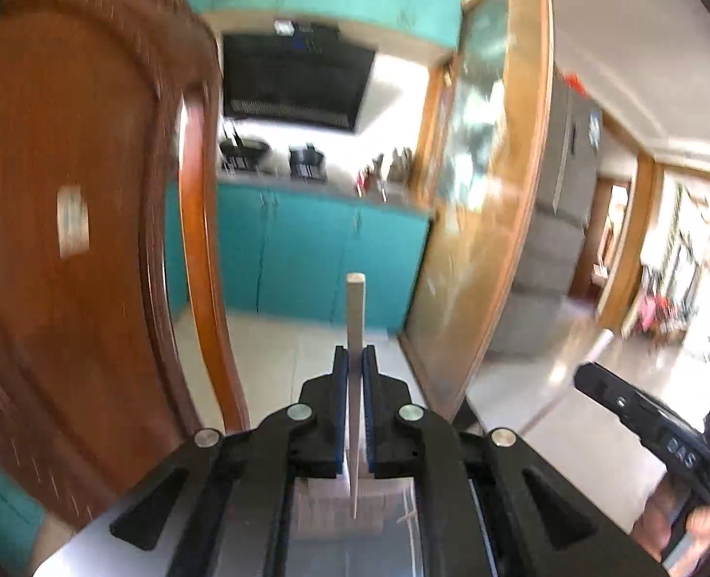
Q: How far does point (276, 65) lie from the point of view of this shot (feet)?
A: 4.3 feet
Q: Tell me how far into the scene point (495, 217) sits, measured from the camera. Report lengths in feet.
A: 3.3 feet
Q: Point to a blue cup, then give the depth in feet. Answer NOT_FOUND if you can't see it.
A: NOT_FOUND
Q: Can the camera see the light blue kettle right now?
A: no
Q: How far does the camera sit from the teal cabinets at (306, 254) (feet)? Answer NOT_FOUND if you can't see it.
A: 4.9 feet
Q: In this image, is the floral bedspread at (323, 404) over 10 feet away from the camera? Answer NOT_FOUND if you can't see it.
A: NOT_FOUND
